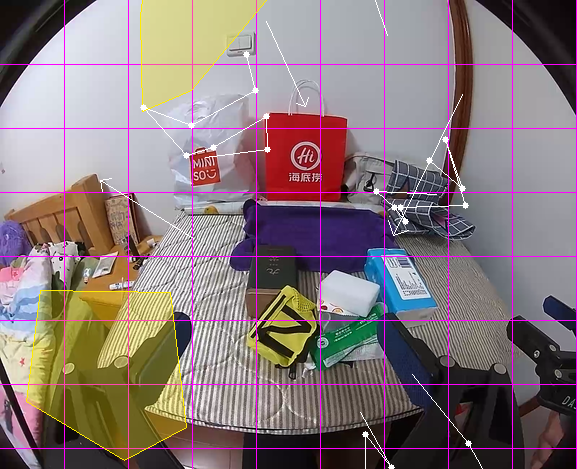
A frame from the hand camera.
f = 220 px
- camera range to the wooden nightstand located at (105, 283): 60.1 cm.
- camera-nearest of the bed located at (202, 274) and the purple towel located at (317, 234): The bed.
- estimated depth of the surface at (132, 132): 58.1 cm.
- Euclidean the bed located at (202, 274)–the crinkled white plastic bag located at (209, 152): 32.1 cm.
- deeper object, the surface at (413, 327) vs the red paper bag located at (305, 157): The red paper bag located at (305, 157).
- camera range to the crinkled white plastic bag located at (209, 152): 51.8 cm.
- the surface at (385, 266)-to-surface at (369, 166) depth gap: 23.4 cm.
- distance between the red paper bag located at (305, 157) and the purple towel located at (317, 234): 22.9 cm.
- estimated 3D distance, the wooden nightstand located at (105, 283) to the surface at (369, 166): 97.9 cm.
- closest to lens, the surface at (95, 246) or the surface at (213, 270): The surface at (213, 270).
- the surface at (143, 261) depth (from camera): 69.7 cm.
